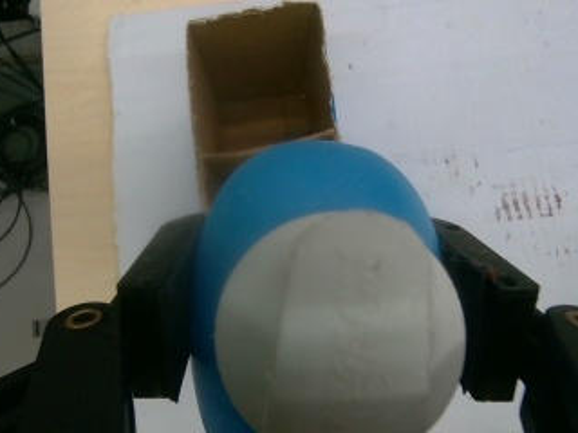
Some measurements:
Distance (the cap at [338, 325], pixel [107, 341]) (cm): 4
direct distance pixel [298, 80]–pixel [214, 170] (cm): 16
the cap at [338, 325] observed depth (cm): 6
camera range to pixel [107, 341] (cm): 6
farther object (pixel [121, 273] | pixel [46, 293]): pixel [46, 293]
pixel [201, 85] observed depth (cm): 31
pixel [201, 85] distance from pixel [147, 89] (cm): 17
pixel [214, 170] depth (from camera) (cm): 28
